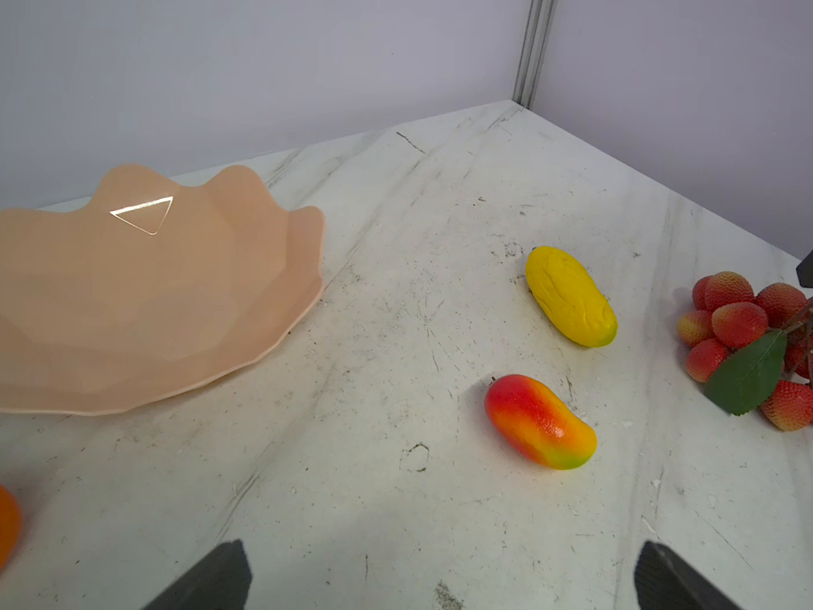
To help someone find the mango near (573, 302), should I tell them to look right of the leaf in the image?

no

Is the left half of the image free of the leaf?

yes

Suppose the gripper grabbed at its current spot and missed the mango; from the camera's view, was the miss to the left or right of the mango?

left

